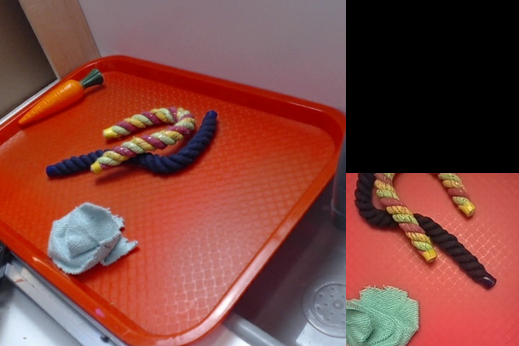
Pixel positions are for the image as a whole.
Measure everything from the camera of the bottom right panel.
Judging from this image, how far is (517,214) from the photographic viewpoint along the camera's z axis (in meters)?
0.296

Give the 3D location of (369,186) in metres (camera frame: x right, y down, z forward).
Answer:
(-0.065, -0.076, 0.293)

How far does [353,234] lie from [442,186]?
0.107 meters

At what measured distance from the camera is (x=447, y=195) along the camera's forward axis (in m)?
0.299

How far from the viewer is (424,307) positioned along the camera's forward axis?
0.277 m

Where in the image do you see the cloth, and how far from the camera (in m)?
(374,320), 0.264 m

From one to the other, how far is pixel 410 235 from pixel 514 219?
110 mm

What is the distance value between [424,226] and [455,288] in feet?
0.229

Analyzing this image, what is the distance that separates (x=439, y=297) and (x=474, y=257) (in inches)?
2.11

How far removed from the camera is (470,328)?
0.272 meters

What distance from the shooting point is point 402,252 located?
289mm

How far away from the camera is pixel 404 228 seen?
278mm

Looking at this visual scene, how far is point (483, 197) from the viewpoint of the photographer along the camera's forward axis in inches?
11.77

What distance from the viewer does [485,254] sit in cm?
28.7

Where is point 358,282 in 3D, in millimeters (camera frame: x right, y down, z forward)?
(-77, 23, 283)
